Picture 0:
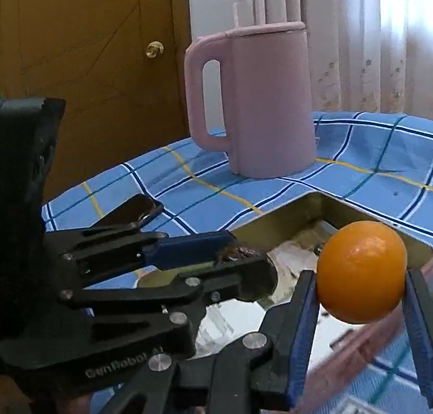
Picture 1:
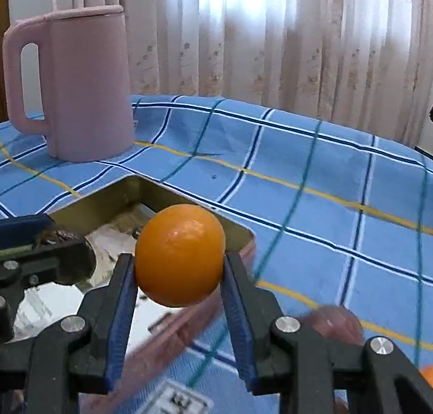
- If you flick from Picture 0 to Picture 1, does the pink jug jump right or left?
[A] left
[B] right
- A
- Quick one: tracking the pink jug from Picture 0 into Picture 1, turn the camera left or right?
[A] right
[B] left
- B
